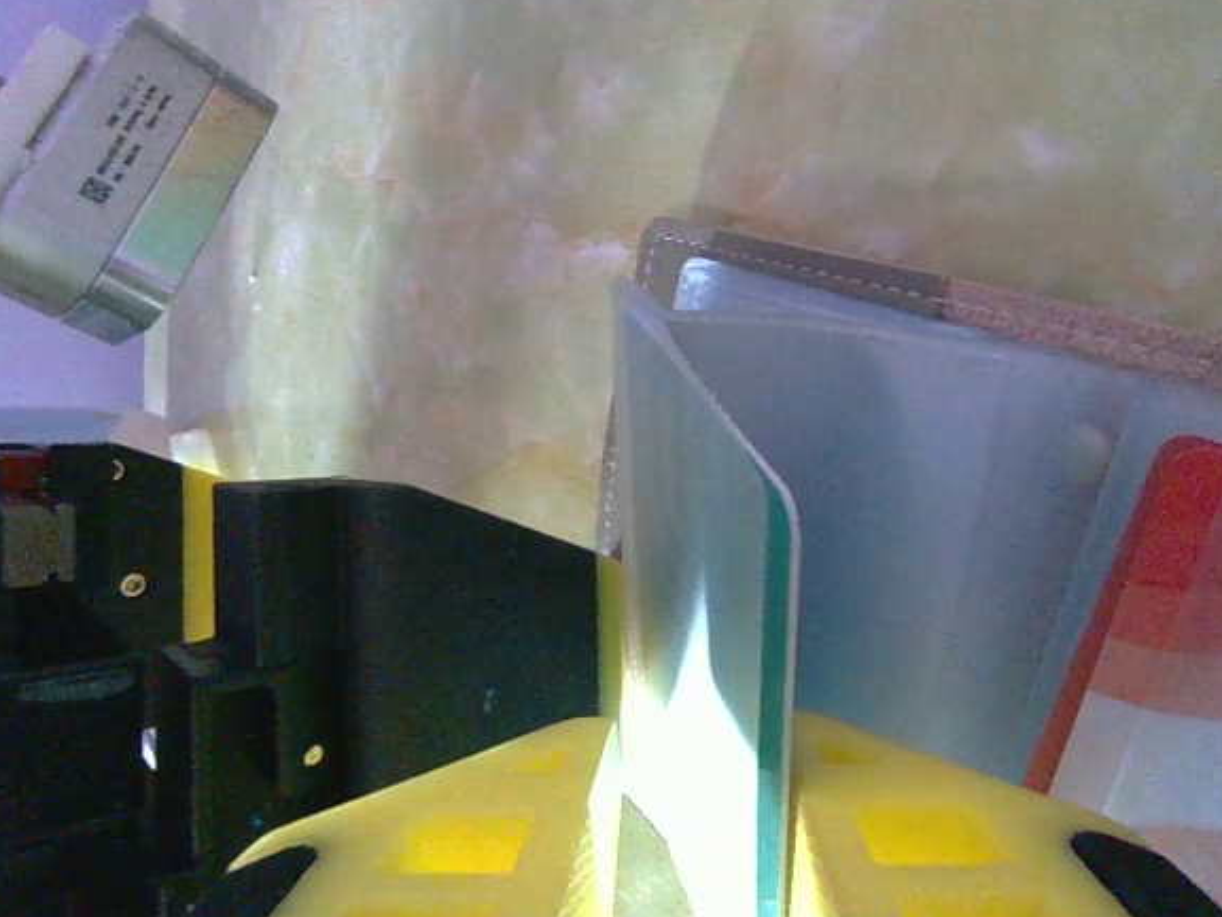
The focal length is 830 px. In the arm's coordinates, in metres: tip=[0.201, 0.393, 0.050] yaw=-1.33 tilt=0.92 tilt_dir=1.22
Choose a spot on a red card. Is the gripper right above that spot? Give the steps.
Red card: pixel (1199, 620)
Where the gripper would land: (821, 708)
Offset right in the image ≈ 0.043 m
Offset up in the image ≈ 0.017 m
Image right, in the arm's axes = (cos(yaw), sin(yaw)) = (cos(-1.33), sin(-1.33)) = (0.238, -0.971)
Image up, in the arm's axes = (-sin(yaw), cos(yaw)) = (0.971, 0.238)
Move = offset right * image right + offset up * image up = 0.043 * (0.238, -0.971) + 0.017 * (0.971, 0.238) = (0.027, -0.038) m
New position = tip + move = (0.201, 0.393) + (0.027, -0.038) = (0.228, 0.355) m
Distance to move = sqrt(0.027^2 + (-0.038)^2) = 0.047 m
Lined up (within 0.02 m)? 0.047 >= 0.02, so no
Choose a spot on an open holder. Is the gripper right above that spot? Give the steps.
Open holder: pixel (949, 535)
Where the gripper would land: (821, 708)
Offset right in the image ≈ 0.016 m
Offset up in the image ≈ 0.023 m
Image right, in the arm's axes = (cos(yaw), sin(yaw)) = (cos(-1.33), sin(-1.33)) = (0.238, -0.971)
Image up, in the arm's axes = (-sin(yaw), cos(yaw)) = (0.971, 0.238)
Move = offset right * image right + offset up * image up = 0.016 * (0.238, -0.971) + 0.023 * (0.971, 0.238) = (0.026, -0.010) m
New position = tip + move = (0.201, 0.393) + (0.026, -0.010) = (0.227, 0.383) m
Distance to move = sqrt(0.026^2 + (-0.010)^2) = 0.028 m
Lined up (within 0.02 m)? 0.028 >= 0.02, so no
